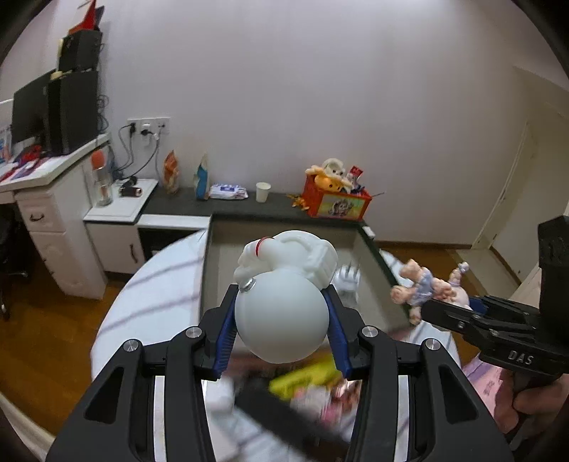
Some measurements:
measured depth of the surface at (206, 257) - 270 millimeters.
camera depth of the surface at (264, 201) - 1145 millimeters.
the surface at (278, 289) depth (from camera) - 89 millimeters.
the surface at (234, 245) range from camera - 376 millimeters.
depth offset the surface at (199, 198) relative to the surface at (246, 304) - 945 millimeters.
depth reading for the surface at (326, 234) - 414 millimeters.
